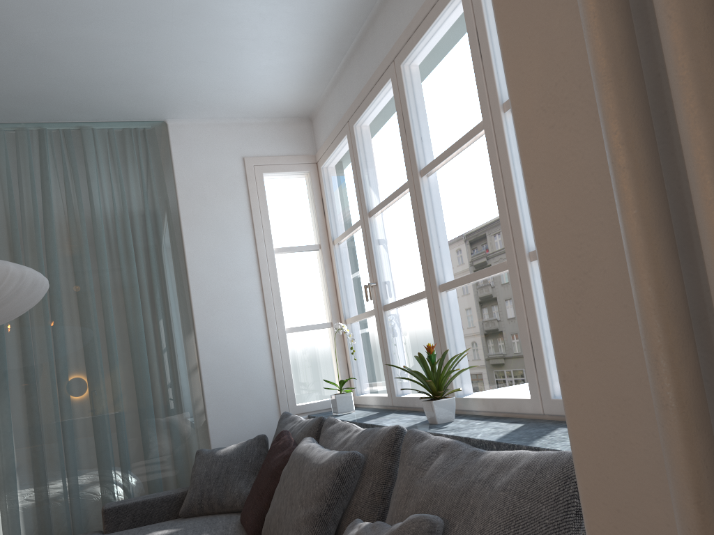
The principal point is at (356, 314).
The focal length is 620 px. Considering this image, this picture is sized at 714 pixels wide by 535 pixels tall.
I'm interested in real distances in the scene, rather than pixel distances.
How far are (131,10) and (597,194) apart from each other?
286 cm

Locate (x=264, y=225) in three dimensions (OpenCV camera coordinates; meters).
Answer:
(-0.60, -0.58, 4.02)

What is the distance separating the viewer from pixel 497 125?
7.14 ft

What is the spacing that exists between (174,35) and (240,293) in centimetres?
155

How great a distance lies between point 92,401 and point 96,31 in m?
1.98

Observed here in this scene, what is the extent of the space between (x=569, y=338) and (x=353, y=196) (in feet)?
89.1

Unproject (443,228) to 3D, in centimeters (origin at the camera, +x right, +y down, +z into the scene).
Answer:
(479, -473, 3403)

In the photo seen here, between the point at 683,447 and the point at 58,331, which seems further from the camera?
the point at 58,331

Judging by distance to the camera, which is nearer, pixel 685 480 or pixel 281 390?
pixel 685 480

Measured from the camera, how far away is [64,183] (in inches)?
144

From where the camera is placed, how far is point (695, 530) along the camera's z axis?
1.18 feet

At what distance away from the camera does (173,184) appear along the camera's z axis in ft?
12.7

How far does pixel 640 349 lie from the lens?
1.41ft

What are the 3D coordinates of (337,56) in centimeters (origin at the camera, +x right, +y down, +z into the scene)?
(-11, -143, 341)

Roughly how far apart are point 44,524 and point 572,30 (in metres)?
3.77

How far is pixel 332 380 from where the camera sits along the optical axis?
104ft

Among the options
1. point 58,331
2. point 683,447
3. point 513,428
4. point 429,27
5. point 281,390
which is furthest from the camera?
point 281,390

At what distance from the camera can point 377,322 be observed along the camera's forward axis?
3.49 m

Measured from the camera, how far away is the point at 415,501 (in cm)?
153

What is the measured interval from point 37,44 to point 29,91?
49cm

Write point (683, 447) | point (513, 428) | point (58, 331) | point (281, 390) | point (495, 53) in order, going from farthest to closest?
point (495, 53), point (281, 390), point (58, 331), point (513, 428), point (683, 447)

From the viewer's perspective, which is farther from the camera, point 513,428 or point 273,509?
point 273,509

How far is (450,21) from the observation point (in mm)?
31018
